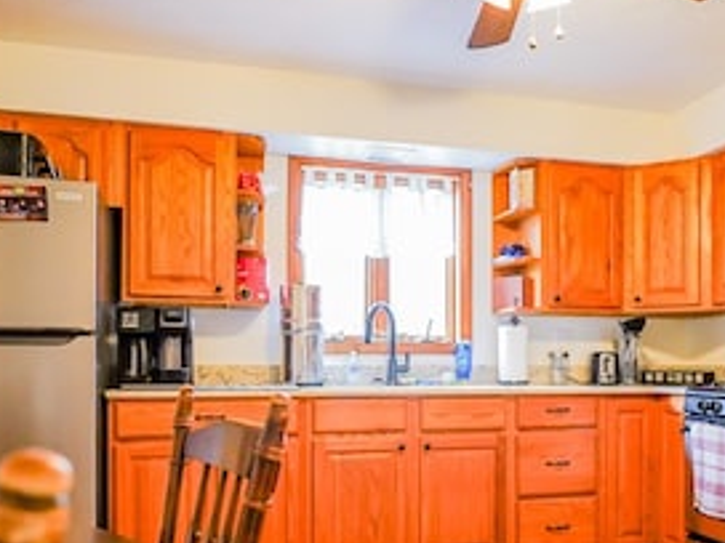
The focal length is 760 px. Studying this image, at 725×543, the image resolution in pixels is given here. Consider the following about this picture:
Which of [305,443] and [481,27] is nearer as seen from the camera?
[481,27]

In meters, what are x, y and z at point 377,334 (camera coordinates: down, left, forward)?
(0.33, -0.08, 3.86)

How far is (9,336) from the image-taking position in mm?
2733

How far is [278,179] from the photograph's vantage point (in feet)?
12.6

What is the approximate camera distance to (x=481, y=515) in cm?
318

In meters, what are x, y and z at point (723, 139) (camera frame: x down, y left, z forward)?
(-0.60, -1.68, 3.47)

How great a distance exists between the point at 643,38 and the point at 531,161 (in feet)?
2.98

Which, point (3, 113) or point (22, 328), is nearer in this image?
point (22, 328)

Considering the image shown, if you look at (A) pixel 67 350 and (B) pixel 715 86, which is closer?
(A) pixel 67 350

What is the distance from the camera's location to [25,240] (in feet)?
9.09

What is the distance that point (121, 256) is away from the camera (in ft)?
10.7

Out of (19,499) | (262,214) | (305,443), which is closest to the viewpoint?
(19,499)

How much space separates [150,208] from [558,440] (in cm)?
203

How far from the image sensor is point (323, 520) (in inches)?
120

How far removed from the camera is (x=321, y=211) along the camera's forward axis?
3899 mm

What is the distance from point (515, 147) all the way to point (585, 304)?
836mm

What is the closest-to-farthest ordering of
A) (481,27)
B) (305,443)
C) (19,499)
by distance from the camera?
(19,499) < (481,27) < (305,443)

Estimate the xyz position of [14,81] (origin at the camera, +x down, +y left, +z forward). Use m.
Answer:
(-0.73, 1.35, 3.24)

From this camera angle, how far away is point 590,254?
3.71m

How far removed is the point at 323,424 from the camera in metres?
3.11

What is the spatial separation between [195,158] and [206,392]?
3.36 ft

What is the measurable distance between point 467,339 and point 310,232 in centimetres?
99

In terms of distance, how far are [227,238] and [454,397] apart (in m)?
1.20
